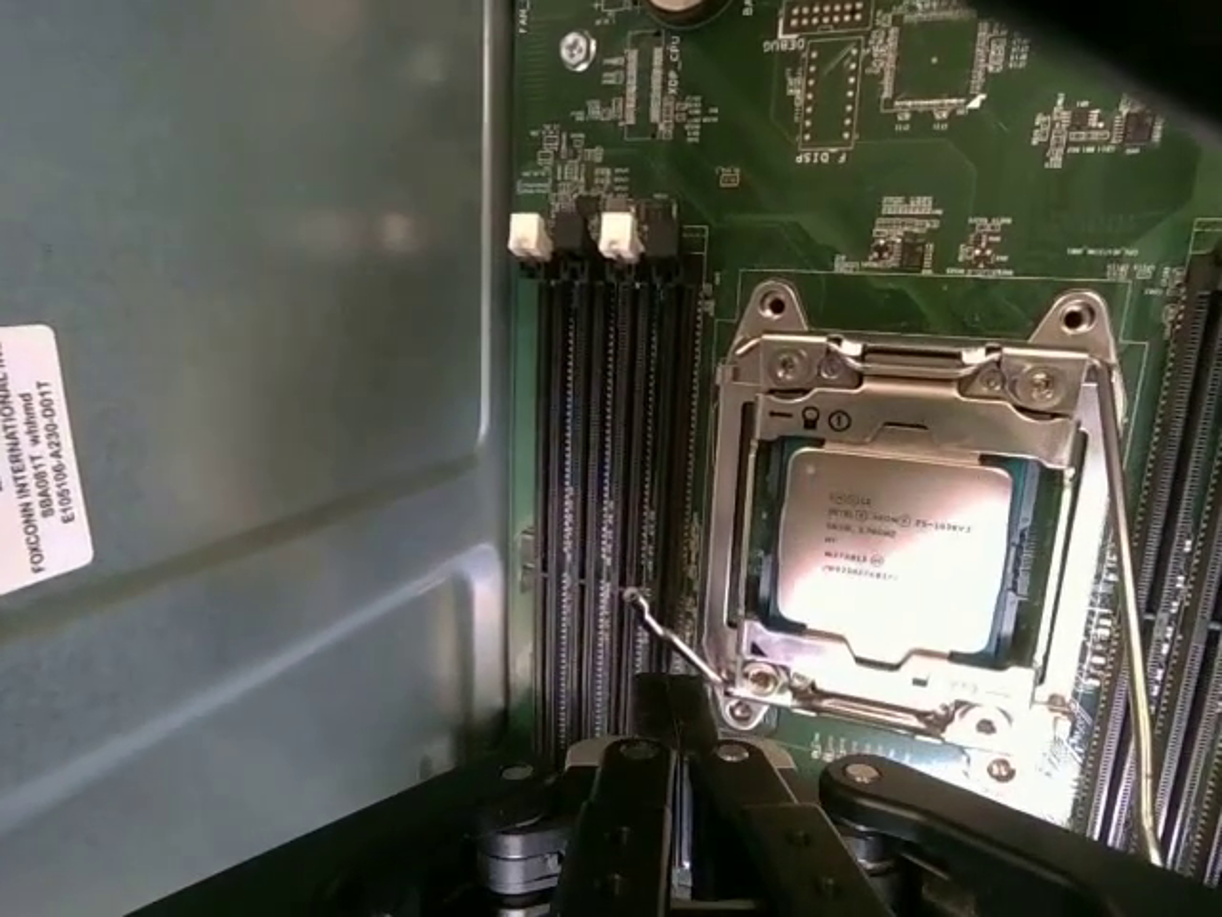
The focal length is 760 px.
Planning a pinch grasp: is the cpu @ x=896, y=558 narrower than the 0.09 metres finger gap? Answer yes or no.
yes
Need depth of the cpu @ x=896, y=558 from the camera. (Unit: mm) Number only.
150
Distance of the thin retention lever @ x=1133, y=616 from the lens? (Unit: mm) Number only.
141
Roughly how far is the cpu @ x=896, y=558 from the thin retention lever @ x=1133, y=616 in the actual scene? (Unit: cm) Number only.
4.4
